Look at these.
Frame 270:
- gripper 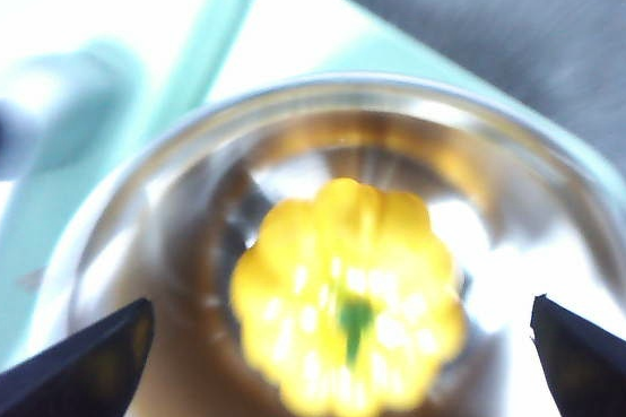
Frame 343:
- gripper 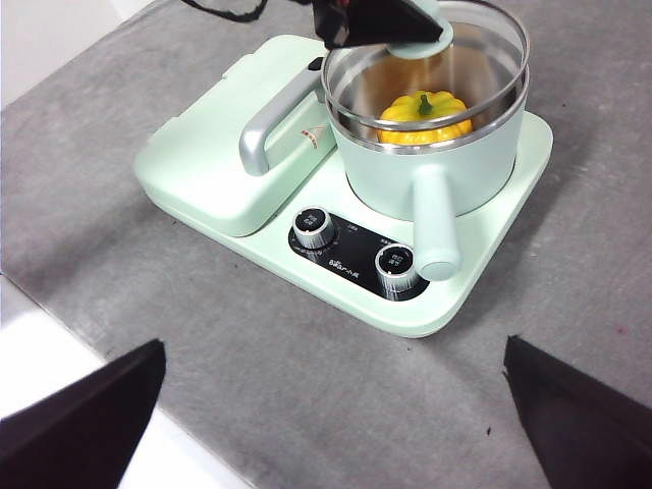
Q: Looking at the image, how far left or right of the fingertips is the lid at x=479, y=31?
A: 117 mm to the right
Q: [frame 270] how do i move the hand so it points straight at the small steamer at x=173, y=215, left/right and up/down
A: 59 mm to the left, 0 mm up
